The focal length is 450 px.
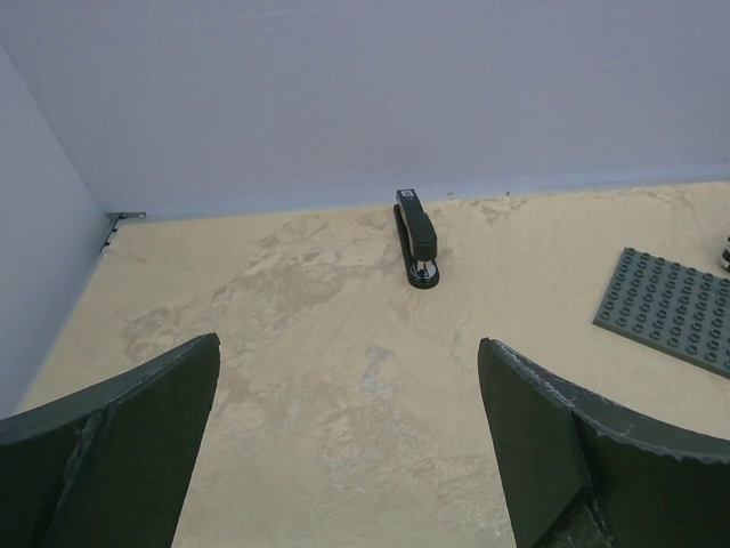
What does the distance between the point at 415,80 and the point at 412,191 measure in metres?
0.134

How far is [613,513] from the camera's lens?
0.225ft

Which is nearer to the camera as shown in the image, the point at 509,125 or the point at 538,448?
the point at 538,448

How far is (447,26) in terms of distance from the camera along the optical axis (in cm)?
49.8

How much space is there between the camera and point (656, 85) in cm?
55.2

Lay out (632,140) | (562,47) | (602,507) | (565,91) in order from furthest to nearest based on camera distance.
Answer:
(632,140) → (565,91) → (562,47) → (602,507)

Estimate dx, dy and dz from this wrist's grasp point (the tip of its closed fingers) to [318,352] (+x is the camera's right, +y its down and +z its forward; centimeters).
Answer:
(-4.6, 5.1, 30.6)

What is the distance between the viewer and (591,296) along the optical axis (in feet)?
1.591

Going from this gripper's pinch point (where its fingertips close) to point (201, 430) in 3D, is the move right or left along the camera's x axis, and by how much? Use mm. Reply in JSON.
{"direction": "left", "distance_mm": 43}

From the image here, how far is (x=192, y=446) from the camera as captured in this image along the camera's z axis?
0.412 feet

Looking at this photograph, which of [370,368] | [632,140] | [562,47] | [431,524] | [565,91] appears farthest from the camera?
[632,140]

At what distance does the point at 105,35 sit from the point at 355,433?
0.506m

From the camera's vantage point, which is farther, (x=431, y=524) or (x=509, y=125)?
(x=509, y=125)

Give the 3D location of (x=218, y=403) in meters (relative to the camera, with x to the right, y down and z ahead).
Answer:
(-0.146, 0.119, 0.420)

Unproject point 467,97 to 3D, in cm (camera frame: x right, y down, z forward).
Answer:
(11.9, -22.6, 55.6)

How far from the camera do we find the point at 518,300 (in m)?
0.486

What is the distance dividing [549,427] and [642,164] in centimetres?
67.2

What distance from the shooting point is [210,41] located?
0.499m

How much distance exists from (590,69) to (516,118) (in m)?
0.099

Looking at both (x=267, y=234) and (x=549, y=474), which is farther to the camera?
(x=267, y=234)

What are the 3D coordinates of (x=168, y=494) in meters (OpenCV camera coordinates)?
(-0.051, 0.054, 0.110)

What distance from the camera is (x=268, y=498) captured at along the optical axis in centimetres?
35.7

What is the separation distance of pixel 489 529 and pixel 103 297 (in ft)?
1.587

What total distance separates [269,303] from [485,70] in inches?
14.84

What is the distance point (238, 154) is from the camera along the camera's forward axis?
600 mm

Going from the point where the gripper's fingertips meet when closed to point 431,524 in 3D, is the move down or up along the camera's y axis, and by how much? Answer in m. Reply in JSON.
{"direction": "down", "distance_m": 0.164}

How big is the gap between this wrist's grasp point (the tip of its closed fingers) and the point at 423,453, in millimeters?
264
